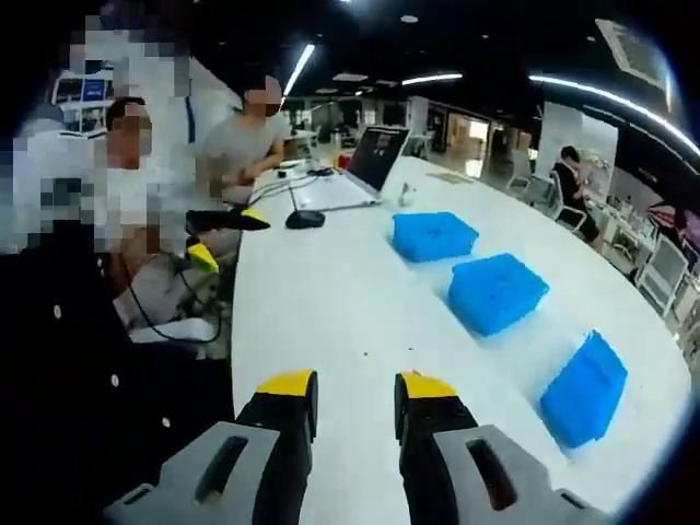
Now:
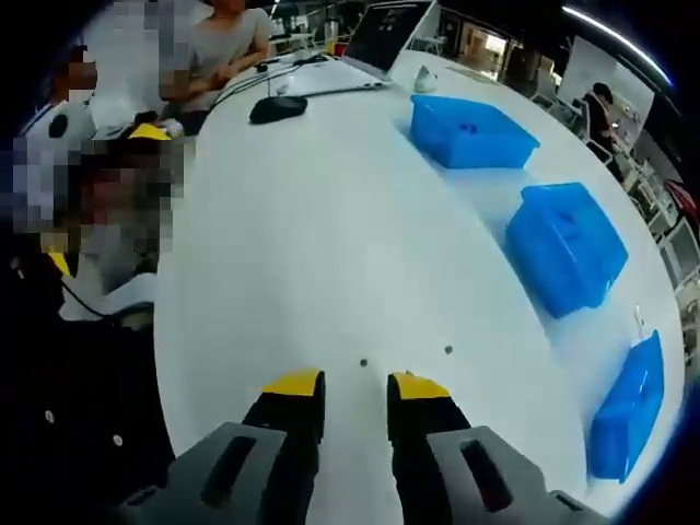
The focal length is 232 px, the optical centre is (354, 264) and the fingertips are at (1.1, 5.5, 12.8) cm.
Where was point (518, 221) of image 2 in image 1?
[454, 287]
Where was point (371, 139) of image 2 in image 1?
[366, 246]
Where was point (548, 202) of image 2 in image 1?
[477, 271]
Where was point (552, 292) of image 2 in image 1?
[479, 321]
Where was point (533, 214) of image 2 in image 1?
[465, 281]
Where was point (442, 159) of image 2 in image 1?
[413, 257]
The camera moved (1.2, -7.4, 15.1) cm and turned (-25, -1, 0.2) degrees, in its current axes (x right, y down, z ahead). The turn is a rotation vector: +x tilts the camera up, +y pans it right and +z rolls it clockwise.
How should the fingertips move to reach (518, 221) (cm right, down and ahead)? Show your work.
In image 1: (454, 287)
Lens distortion: too large to triangulate
Depth ≈ 17.2 cm
Right of the camera ≈ 15.1 cm
Down from the camera ≈ -4.0 cm
From the fingertips = (right, down, depth) - fingertips = (15.1, -4.0, 17.2) - (1.1, 5.5, 12.8) = (14.0, -9.5, 4.4) cm
Would closing now pinch that exact spot? no
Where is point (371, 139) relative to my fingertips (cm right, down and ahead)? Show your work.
In image 1: (366, 246)
Lens distortion: too large to triangulate
Depth ≈ 26.7 cm
Right of the camera ≈ 2.1 cm
Down from the camera ≈ -16.1 cm
From the fingertips = (right, down, depth) - fingertips = (2.1, -16.1, 26.7) - (1.1, 5.5, 12.8) = (1.0, -21.6, 13.9) cm
Would closing now pinch that exact spot? no
